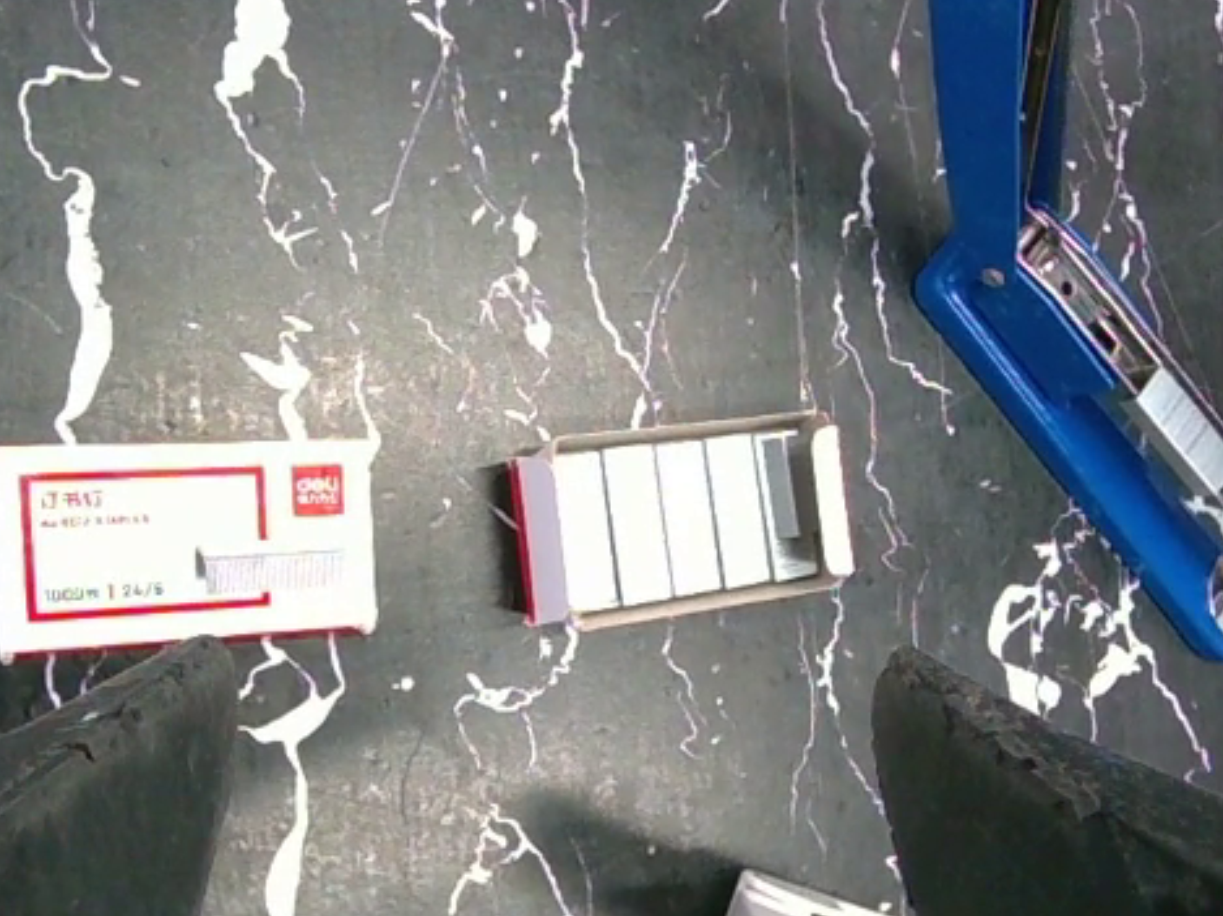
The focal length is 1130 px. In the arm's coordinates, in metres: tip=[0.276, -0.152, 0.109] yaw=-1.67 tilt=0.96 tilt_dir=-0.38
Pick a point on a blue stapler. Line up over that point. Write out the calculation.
Blue stapler: at (1031, 309)
Where the gripper would land: (392, 631)
Offset right in the picture ≈ 0.149 m
Offset up in the picture ≈ 0.075 m
Picture right, in the arm's axes = (cos(yaw), sin(yaw)) = (cos(-1.67), sin(-1.67)) = (-0.099, -0.995)
Picture up, in the arm's axes = (-sin(yaw), cos(yaw)) = (0.995, -0.099)
Move = offset right × picture right + offset up × picture up = 0.149 × (-0.099, -0.995) + 0.075 × (0.995, -0.099) = (0.060, -0.156) m
New position = tip + move = (0.276, -0.152) + (0.060, -0.156) = (0.336, -0.308) m
Length of the move = √(0.060² + (-0.156)²) = 0.167 m
Already lined up (within 0.02 m)? 0.167 ≥ 0.02, so no
